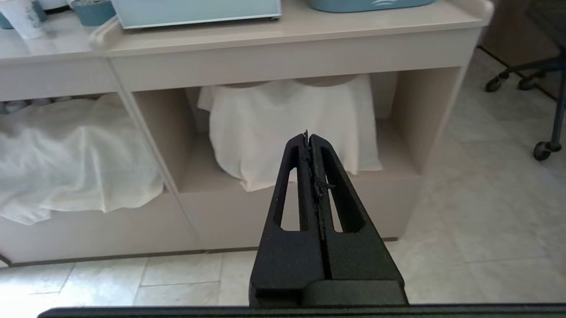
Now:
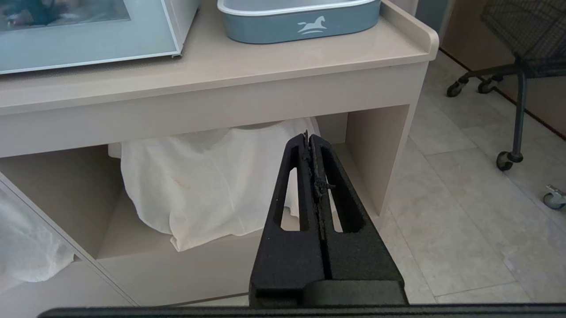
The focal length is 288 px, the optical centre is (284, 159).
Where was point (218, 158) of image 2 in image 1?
[290, 111]
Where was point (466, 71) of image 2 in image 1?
[506, 68]
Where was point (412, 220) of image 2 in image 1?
[446, 197]
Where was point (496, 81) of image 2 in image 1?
[537, 78]
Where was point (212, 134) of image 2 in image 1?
[287, 90]
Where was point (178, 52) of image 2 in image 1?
[279, 14]
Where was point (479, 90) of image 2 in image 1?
[519, 86]
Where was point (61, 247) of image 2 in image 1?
[155, 179]
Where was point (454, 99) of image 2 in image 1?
[493, 94]
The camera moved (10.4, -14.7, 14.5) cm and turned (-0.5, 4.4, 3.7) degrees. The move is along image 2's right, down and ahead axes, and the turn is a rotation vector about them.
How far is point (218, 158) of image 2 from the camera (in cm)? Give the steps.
In image 1: (290, 111)
Lens distortion: small
Without the rotation = (290, 111) rotated by (0.5, -4.4, -3.7) degrees = (265, 109)
Shift in y = 109 - 158 = -49 px
Pixels from centre = 109 - 159 = -50 px
Depth = (focal length * move down - pixels from centre * move ahead) / shift = (288 * (-14.7) - (-50) * 14.5) / (-49) = (-4233.6 - (-725)) / (-49) = -3508.6 / (-49) = 71.6 cm
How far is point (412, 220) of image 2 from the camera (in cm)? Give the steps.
In image 1: (446, 197)
Lens distortion: small
Without the rotation = (446, 197) rotated by (0.5, -4.4, -3.7) degrees = (420, 184)
Shift in y = 184 - 220 = -36 px
Pixels from centre = 184 - 159 = 25 px
Depth = (focal length * move down - pixels from centre * move ahead) / shift = (288 * (-14.7) - 25 * 14.5) / (-36) = (-4233.6 - 362.5) / (-36) = -4596.1 / (-36) = 127.7 cm
